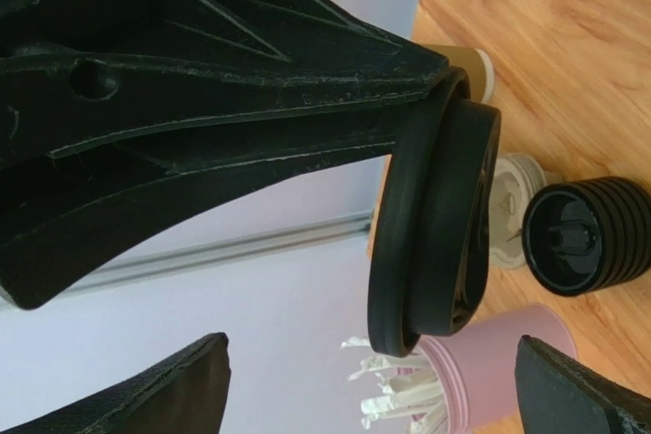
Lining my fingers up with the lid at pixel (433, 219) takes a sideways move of 14 millimeters to the right.
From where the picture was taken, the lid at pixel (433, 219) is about 130 millimeters away.
